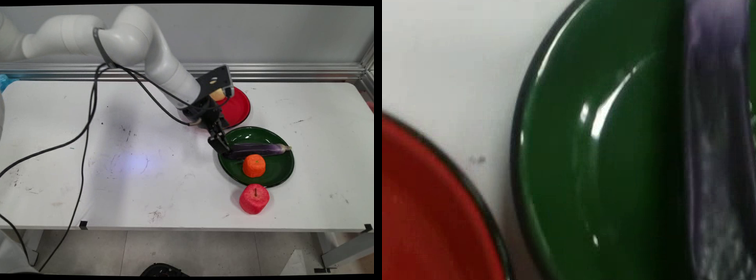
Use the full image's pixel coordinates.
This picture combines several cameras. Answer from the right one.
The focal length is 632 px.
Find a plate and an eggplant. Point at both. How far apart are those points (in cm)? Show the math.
Plate: pixel (599, 145), depth ≈ 30.1 cm
Eggplant: pixel (724, 197), depth ≈ 25.6 cm
Difference in the image plane ≈ 6.0 cm
Depth difference = 30.1 - 25.6 = 4.5 cm
Total distance = sqrt(difference in the image plane^2 + depth difference^2) = sqrt(6.0^2 + 4.5^2) = 7.5 cm
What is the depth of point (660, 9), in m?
0.31
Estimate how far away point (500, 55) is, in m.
0.32
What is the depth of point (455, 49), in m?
0.33
